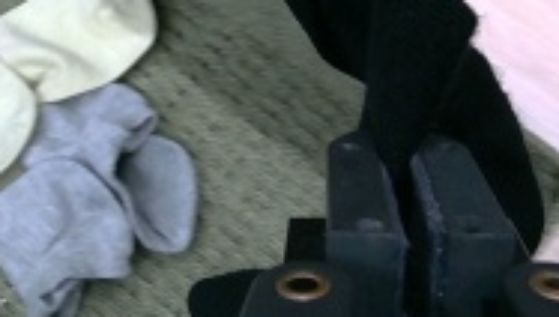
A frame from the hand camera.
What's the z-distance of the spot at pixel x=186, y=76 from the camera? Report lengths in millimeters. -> Roughly 387 mm from the viewpoint.
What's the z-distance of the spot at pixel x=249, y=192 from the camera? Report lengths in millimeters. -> Roughly 373 mm from the viewpoint.
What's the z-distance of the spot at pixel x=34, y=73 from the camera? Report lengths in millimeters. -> Roughly 378 mm from the viewpoint.
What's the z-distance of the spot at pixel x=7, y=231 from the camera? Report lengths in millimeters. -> Roughly 353 mm from the viewpoint.
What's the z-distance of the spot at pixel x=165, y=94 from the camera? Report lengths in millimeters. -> Roughly 387 mm from the viewpoint.
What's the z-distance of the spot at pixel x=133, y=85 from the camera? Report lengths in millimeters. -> Roughly 389 mm from the viewpoint.
